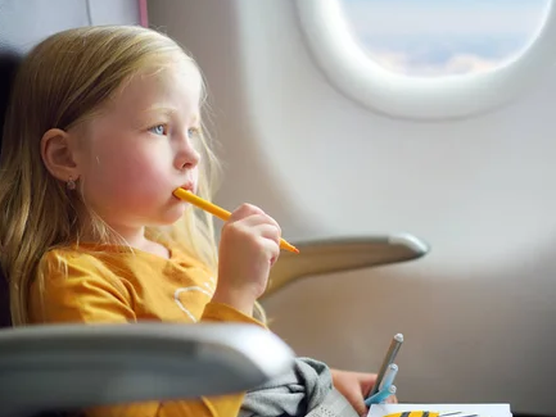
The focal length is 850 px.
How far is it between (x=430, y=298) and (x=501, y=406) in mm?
539

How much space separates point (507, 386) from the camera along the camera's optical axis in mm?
1622

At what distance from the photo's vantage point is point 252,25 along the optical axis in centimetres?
159

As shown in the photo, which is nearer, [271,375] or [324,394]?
[271,375]

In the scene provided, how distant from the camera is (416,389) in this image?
1661mm

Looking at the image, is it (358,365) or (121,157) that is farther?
(358,365)

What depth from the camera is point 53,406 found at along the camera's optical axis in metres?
0.72

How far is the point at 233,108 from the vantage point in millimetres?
1618

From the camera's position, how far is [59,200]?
1102 mm

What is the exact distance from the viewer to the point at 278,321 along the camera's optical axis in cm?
170

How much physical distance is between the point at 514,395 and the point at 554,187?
41cm

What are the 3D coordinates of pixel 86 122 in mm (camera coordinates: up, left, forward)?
(108, 241, 1068)

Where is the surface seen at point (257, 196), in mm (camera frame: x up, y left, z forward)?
(22, 40, 1640)

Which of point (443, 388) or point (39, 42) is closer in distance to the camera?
point (39, 42)

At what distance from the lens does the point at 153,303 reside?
1.04m

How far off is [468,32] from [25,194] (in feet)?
2.95

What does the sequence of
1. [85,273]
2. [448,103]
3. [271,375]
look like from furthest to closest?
[448,103]
[85,273]
[271,375]

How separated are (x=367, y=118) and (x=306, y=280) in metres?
0.34

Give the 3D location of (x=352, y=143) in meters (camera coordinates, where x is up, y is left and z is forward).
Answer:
(0.12, -0.14, 1.60)

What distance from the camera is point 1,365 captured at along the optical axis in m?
0.70

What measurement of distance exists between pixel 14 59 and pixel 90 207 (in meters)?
0.21

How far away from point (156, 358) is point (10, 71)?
54cm

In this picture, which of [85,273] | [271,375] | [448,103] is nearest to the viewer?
[271,375]
